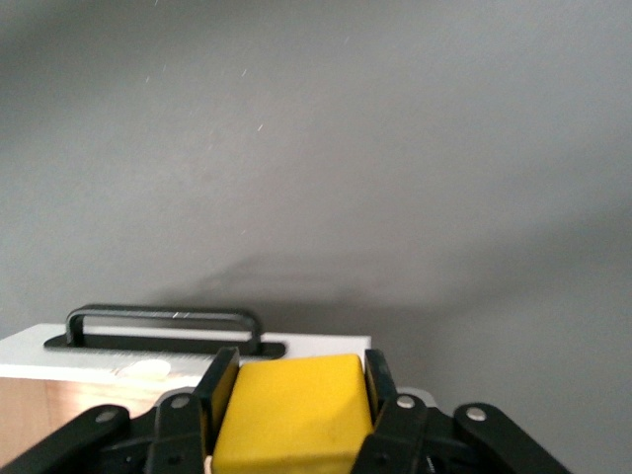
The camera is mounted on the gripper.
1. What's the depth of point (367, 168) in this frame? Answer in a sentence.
The distance from the camera to point (367, 168) is 15.4 inches.
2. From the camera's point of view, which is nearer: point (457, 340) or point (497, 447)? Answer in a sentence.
Comparing how far point (457, 340) and point (497, 447) are from the camera, the nearer is point (497, 447).
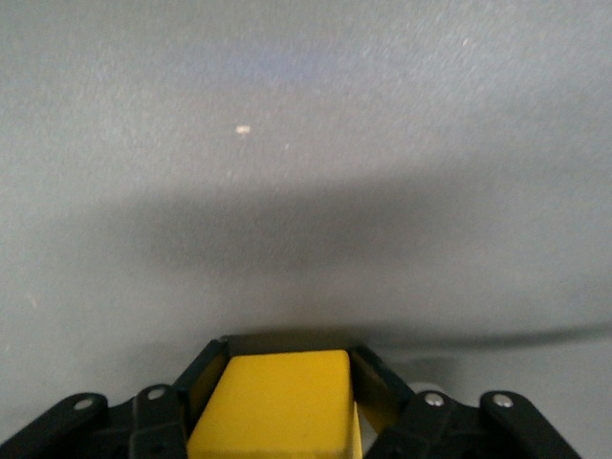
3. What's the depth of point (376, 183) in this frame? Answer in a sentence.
The distance from the camera to point (376, 183) is 5.0 inches.
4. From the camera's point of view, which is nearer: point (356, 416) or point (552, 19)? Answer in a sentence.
Comparing how far point (356, 416) and point (552, 19) are from the camera, the nearer is point (552, 19).
